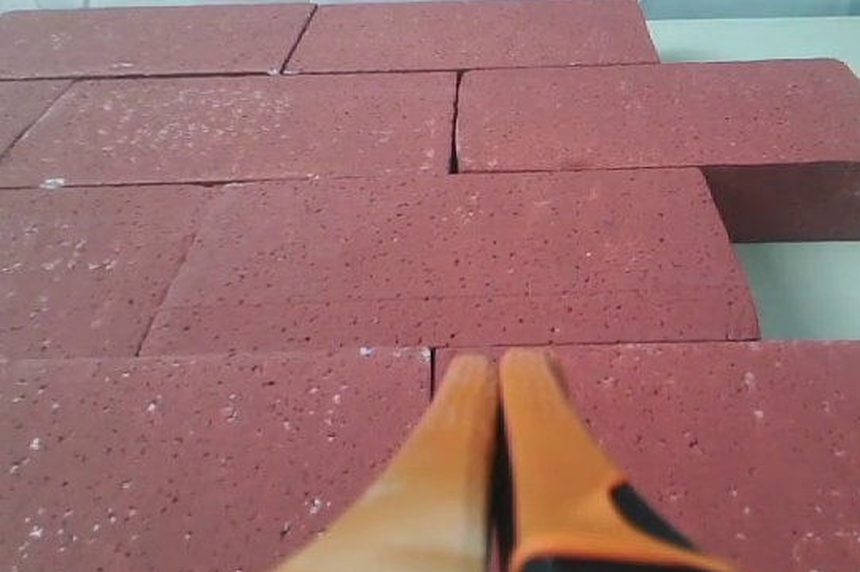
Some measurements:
The TCP must translate sideways to align with the brick seen at (803, 156), by one hundred fifty-four millimetres right.
In the gripper's forward direction, the gap from the tips to the brick seen at (803, 156) measures two hundred seventy-eight millimetres.
